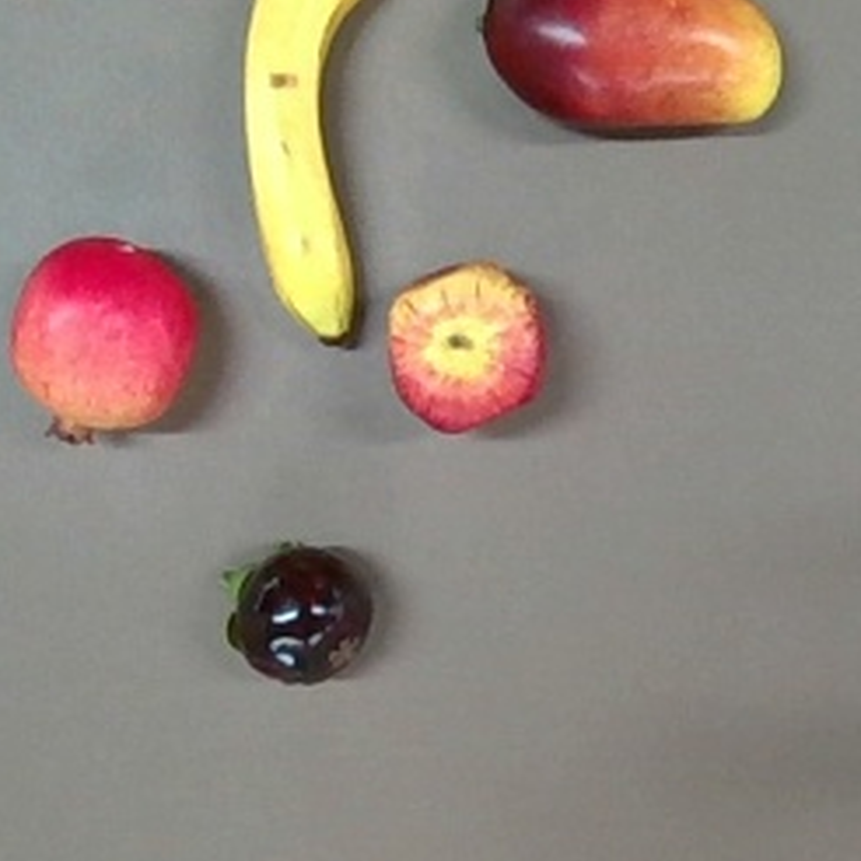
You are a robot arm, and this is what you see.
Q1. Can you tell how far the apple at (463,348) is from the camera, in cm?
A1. 54.7cm

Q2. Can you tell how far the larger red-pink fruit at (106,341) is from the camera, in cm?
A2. 54.6cm

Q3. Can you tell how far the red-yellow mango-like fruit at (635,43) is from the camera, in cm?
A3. 53.3cm

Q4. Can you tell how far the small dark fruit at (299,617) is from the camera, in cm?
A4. 58.6cm

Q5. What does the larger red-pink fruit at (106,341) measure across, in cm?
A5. 7.1cm

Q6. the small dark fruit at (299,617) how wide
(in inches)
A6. 2.4in

